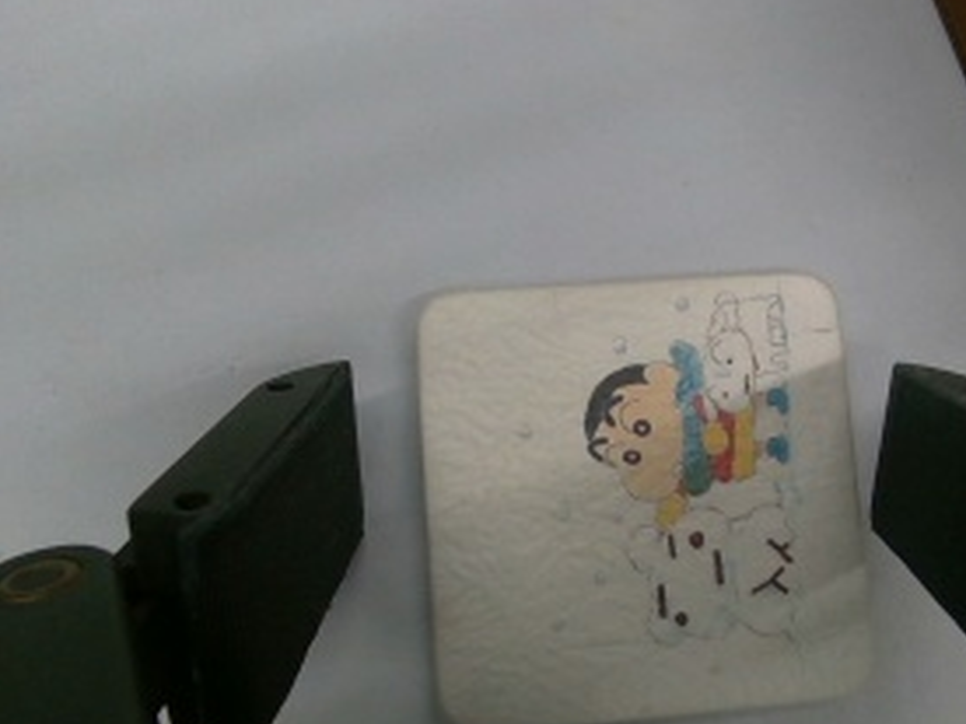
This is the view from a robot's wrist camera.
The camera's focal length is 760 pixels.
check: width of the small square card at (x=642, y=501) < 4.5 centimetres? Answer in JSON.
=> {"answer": false}
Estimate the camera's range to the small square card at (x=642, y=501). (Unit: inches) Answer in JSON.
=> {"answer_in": 4.0}
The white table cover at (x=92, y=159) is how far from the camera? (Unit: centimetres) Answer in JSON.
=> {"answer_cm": 10.4}
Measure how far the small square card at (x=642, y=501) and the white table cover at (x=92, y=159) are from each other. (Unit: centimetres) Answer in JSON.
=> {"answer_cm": 8.9}
